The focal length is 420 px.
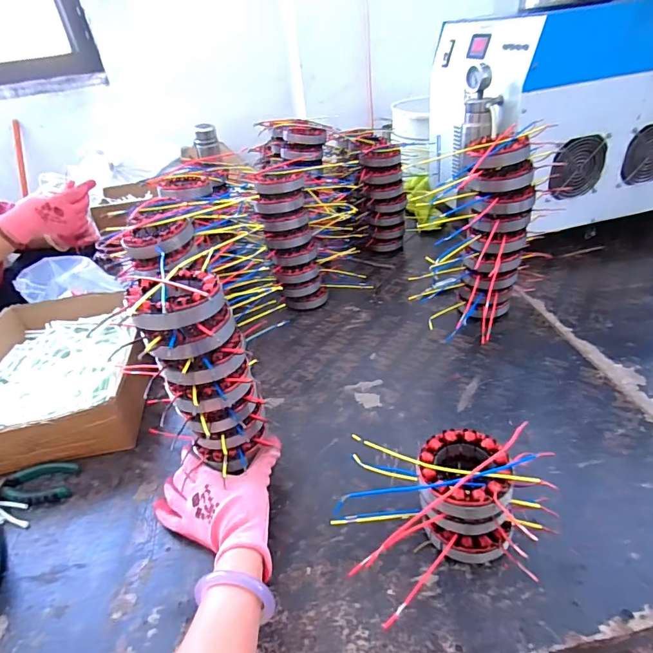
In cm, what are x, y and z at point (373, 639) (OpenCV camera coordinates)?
(4.1, 27.4, 37.0)

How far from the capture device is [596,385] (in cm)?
57.9

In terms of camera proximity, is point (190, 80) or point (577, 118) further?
point (190, 80)

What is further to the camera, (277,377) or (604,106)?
(604,106)

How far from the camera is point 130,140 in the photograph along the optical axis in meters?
1.793

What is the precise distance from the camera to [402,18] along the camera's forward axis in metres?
1.317

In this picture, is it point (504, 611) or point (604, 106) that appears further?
point (604, 106)

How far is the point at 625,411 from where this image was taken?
1.775ft

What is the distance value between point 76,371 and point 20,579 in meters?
0.273

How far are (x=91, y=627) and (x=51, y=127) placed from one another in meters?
1.919

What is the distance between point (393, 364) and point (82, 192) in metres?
0.638

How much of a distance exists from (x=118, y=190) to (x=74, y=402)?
38.15 inches

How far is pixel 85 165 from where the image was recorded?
1447mm

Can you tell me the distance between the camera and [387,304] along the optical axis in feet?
2.651

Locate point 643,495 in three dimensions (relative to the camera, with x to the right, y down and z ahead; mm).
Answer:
(338, 181, 451)

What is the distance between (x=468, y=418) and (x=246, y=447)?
290 mm

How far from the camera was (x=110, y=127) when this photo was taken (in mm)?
1767

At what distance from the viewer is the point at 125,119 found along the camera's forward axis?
1.762 m

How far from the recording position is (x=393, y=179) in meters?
0.877

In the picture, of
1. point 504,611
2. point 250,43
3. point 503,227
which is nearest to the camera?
point 504,611

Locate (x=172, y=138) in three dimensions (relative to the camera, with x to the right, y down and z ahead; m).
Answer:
(-0.668, -0.814, 1.828)

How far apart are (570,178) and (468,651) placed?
0.797 m

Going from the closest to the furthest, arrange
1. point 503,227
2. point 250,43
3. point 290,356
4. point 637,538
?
point 637,538 < point 503,227 < point 290,356 < point 250,43
